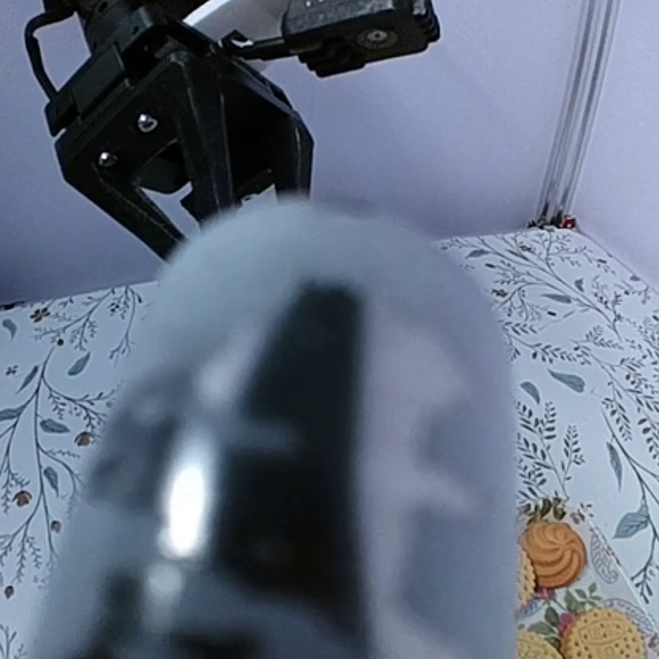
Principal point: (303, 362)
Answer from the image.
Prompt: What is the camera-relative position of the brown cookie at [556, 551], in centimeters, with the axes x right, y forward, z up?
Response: 13.5, 25.4, -10.1

